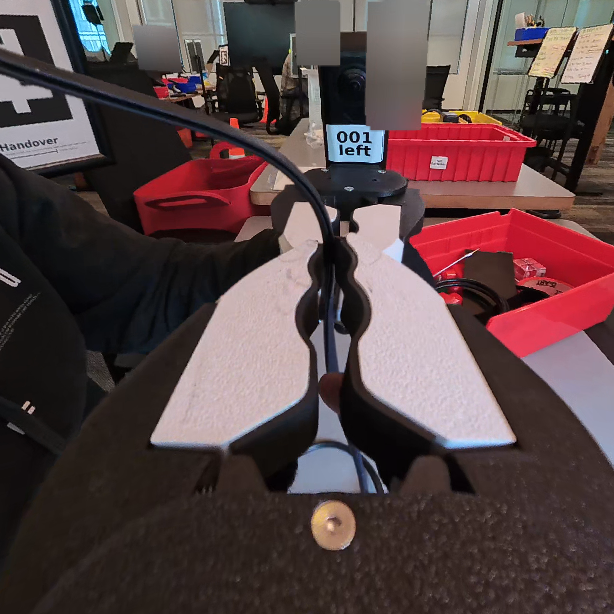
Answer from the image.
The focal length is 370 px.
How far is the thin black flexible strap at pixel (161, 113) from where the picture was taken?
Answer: around 8.6 centimetres
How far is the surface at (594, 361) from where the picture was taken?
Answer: around 44.2 centimetres
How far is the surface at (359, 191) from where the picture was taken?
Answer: around 21.8 centimetres
